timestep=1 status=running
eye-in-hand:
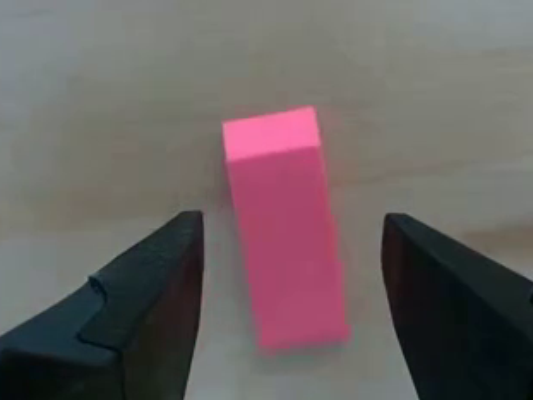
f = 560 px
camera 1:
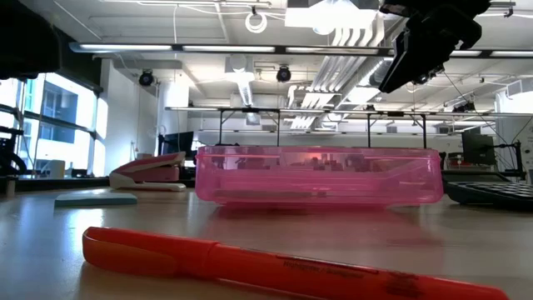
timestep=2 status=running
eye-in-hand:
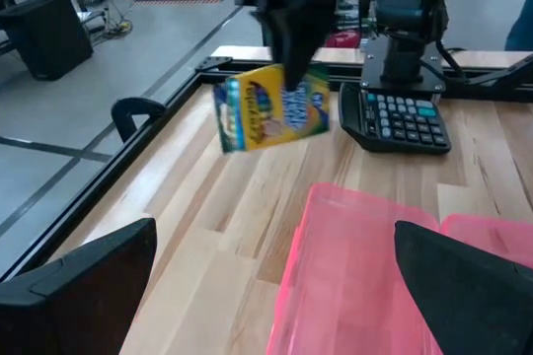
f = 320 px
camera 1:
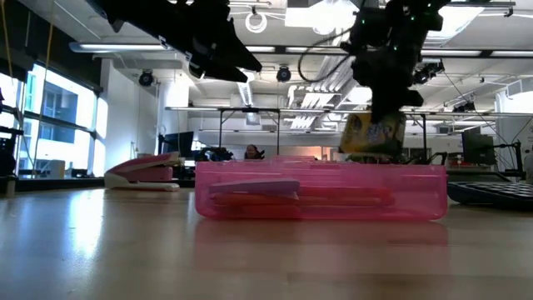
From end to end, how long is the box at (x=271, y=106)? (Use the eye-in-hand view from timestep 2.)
Around 4.0 inches long.
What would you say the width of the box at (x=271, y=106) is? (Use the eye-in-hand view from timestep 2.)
Best guess: 2.5 inches.
